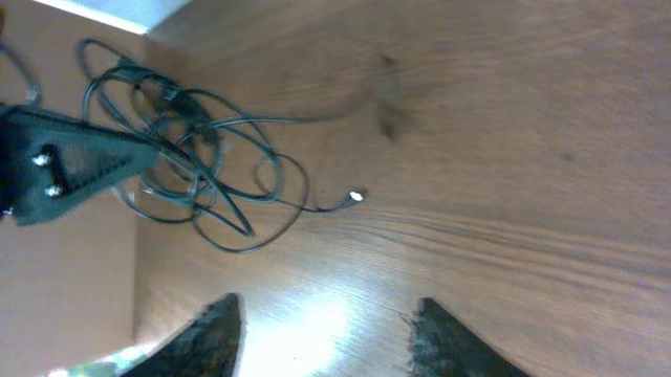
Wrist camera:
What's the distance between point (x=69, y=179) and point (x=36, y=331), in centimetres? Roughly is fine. Roughly 78 cm.
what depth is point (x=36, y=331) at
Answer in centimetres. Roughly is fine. 74 cm or so.
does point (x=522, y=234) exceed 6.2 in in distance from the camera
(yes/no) Yes
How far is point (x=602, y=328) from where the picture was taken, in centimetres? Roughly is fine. Somewhere near 24 cm.
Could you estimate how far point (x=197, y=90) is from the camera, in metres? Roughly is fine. 0.67 m or so.
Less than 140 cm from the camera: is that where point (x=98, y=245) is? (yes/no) Yes
